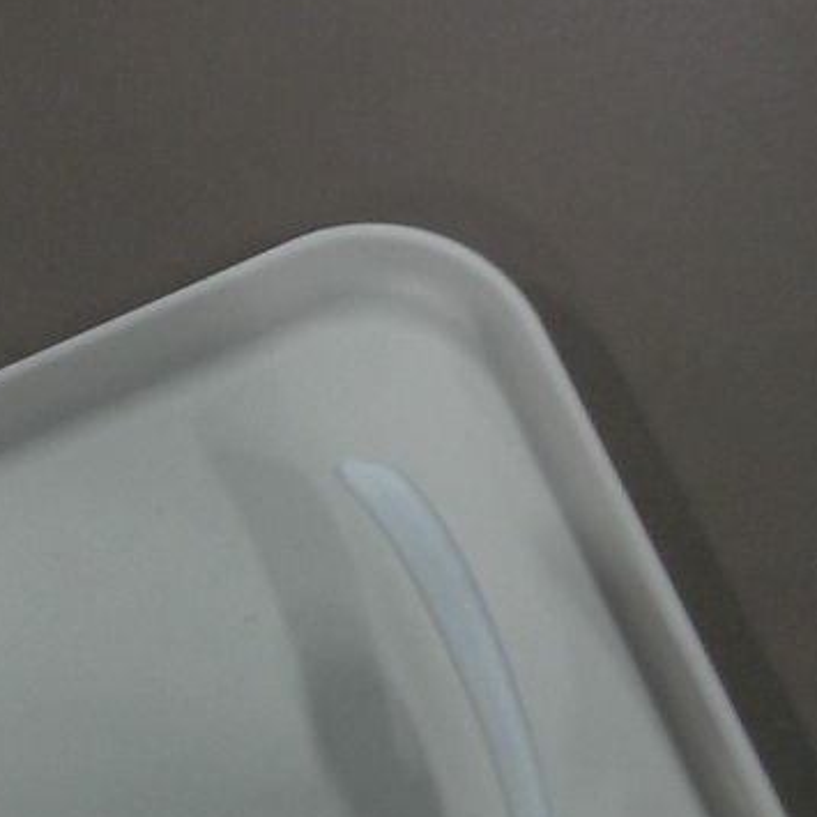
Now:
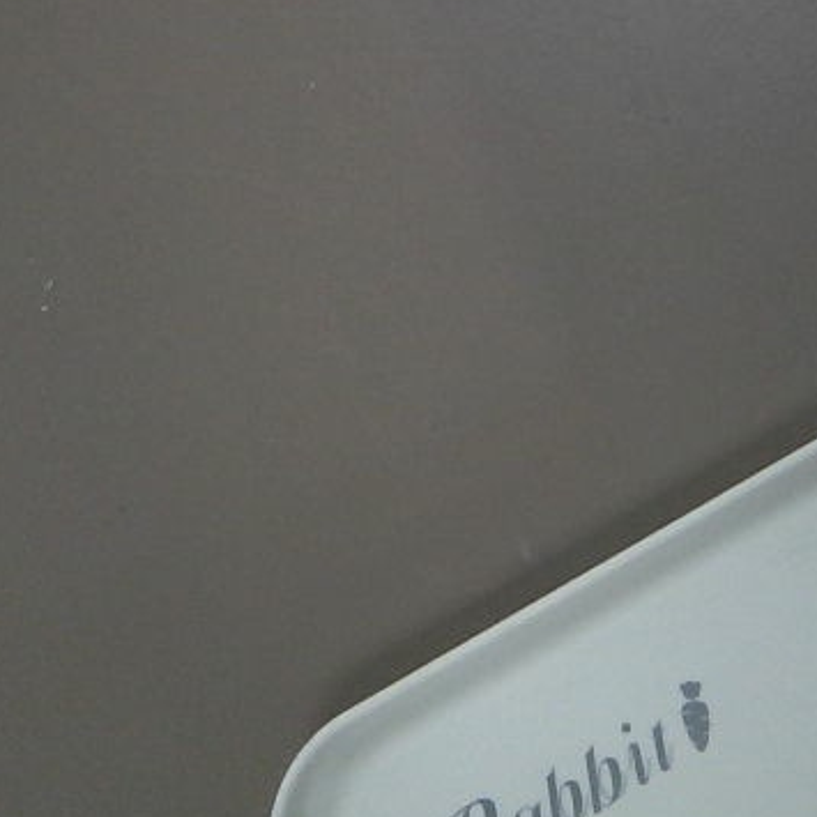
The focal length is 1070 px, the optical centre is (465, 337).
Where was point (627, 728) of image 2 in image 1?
out of view
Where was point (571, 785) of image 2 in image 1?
out of view
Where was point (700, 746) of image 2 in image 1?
out of view
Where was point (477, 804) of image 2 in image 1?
out of view
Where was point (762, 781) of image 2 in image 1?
out of view
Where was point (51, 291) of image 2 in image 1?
out of view
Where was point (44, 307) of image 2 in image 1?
out of view
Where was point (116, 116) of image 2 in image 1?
out of view
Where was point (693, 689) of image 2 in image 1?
out of view
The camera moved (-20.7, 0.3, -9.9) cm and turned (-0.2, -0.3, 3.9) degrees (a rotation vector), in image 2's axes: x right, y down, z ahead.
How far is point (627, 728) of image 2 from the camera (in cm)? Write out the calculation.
Same point in image 1: out of view, so can't triangulate
Depth ≈ 27.5 cm
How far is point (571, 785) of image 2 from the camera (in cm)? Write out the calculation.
Same point in image 1: out of view, so can't triangulate
Depth ≈ 27.2 cm
